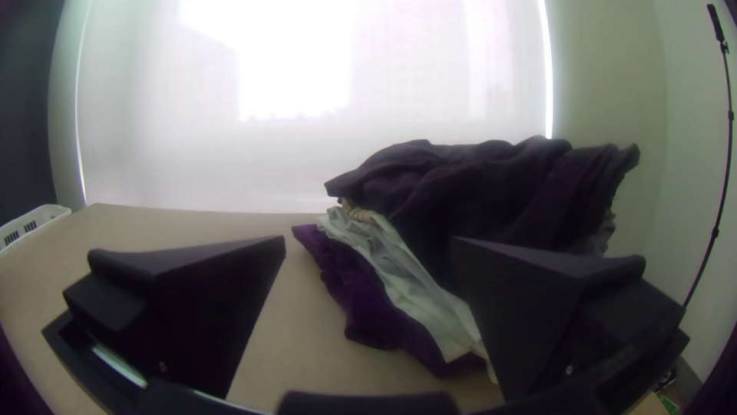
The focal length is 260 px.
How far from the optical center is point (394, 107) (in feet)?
2.104

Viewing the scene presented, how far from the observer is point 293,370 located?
0.579 ft

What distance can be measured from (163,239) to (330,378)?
0.424m

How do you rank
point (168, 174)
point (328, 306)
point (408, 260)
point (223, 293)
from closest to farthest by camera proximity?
point (223, 293) < point (408, 260) < point (328, 306) < point (168, 174)

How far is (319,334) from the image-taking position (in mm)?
225

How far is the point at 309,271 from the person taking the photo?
1.109ft

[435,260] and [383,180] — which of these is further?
[383,180]

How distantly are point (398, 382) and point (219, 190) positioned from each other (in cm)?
68.6

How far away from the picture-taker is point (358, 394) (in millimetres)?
156

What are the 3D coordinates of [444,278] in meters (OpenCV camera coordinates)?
(0.048, 0.066, 0.157)

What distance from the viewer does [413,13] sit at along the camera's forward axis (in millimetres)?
584

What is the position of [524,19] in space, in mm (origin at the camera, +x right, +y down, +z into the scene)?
(461, -464, 579)

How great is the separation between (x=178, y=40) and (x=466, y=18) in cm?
84.0

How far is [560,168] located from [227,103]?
0.722m

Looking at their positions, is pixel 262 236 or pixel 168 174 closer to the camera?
pixel 262 236

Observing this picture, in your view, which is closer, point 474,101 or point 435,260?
point 435,260

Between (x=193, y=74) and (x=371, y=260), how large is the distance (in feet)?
2.344

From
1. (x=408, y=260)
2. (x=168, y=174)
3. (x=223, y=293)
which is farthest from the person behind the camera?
(x=168, y=174)

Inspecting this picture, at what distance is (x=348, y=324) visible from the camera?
231 mm

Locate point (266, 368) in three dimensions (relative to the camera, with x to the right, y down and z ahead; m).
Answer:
(-0.091, 0.170, 0.174)

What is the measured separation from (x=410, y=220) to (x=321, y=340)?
0.155 metres

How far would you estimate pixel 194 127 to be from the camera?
628 millimetres

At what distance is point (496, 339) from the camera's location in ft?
0.217
